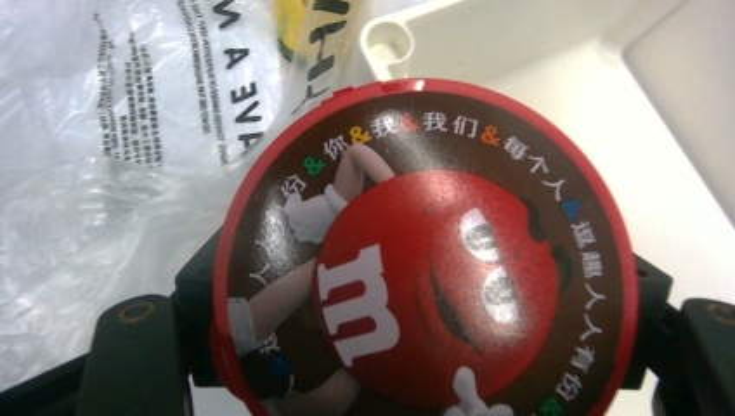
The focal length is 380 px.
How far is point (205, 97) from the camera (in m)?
0.204
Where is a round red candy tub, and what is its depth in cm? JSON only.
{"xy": [425, 252], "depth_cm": 5.3}
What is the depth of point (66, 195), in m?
0.161
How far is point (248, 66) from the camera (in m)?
0.210
